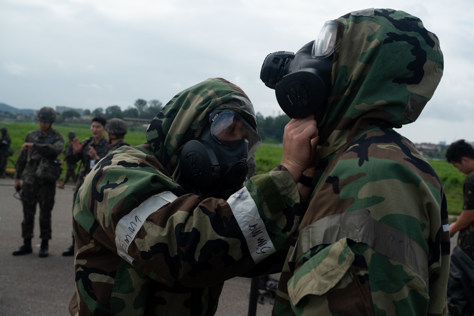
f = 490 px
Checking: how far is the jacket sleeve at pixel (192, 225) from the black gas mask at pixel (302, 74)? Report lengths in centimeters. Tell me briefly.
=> 55 centimetres or so.
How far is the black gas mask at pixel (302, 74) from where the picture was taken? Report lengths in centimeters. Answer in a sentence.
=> The camera is 146 centimetres from the black gas mask at pixel (302, 74).
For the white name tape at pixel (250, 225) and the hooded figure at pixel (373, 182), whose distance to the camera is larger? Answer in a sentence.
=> That's the white name tape.
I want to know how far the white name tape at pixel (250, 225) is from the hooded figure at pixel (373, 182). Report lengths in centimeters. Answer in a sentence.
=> I'd say 39 centimetres.
